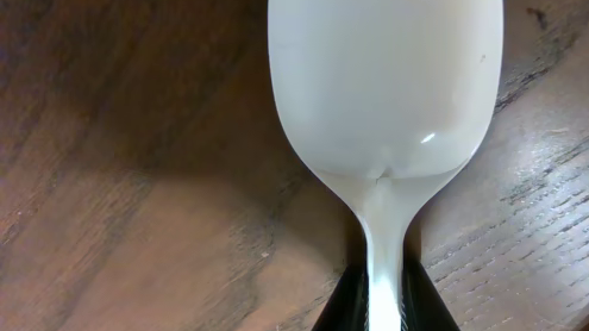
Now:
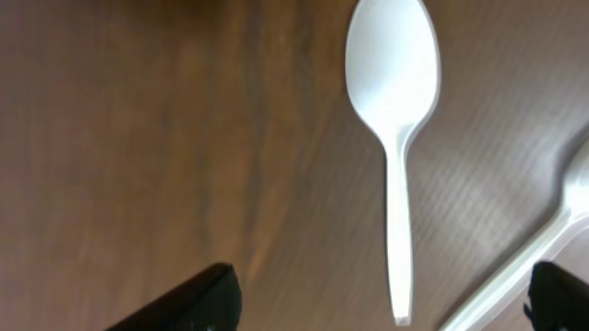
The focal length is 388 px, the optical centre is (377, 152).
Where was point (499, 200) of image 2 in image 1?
out of view
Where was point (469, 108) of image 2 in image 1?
out of view
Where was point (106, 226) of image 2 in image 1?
out of view
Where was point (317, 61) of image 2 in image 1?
out of view
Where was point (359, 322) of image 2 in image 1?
out of view
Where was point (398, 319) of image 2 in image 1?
out of view
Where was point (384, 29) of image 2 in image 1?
out of view
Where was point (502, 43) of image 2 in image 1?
out of view
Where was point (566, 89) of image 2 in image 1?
out of view
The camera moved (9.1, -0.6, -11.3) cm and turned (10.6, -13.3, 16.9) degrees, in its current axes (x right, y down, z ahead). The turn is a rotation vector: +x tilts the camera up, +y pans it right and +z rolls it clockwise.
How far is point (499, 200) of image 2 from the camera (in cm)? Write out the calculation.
In image 1: out of view, so can't triangulate
Depth ~ 17.8 cm
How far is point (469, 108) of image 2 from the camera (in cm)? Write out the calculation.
In image 1: out of view, so can't triangulate
Depth ~ 16.1 cm
